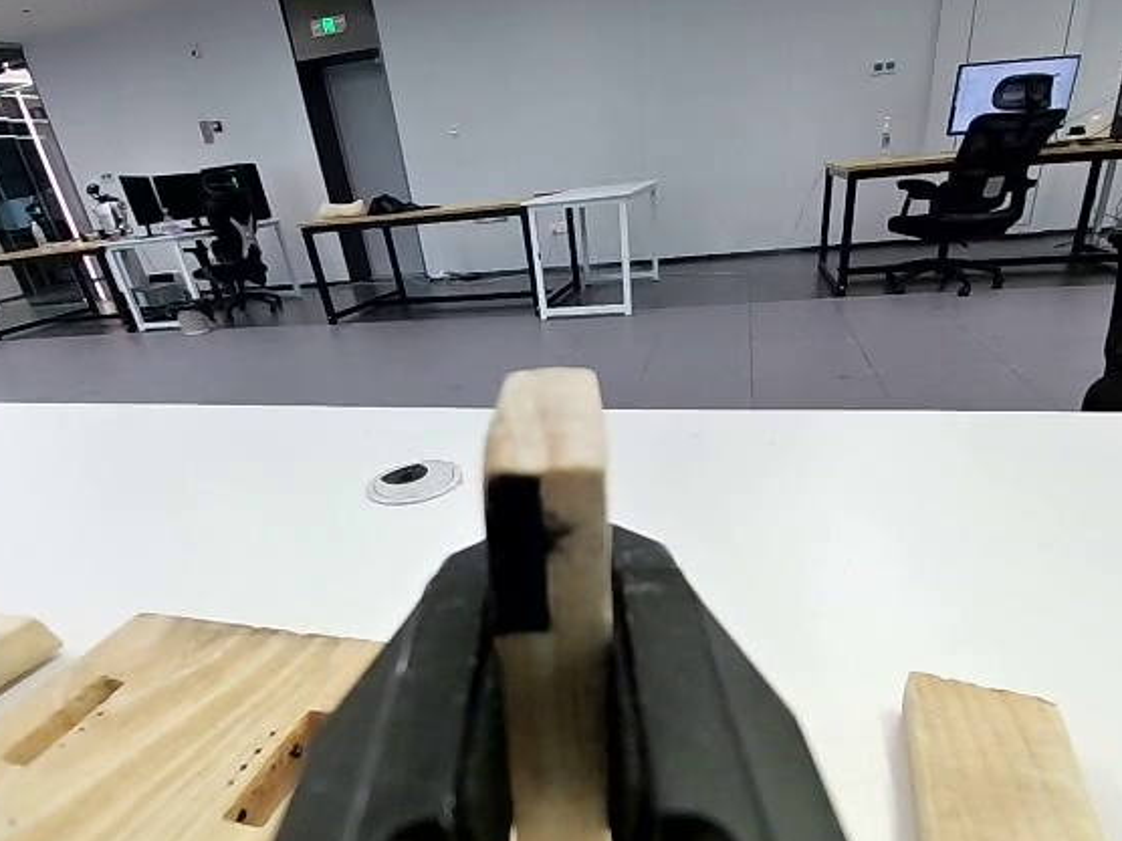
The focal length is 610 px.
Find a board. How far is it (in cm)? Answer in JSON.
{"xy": [1010, 831], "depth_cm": 13.6}
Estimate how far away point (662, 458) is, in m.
0.350
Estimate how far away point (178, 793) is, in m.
0.157
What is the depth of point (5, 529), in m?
0.371
